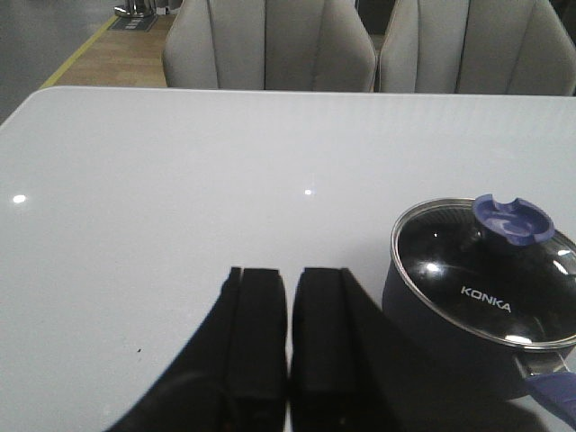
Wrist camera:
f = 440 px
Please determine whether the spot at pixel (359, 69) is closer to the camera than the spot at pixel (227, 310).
No.
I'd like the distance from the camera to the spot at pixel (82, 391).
About 361mm.
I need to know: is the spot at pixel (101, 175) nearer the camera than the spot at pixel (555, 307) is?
No.
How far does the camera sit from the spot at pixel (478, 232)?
Close to 376mm.
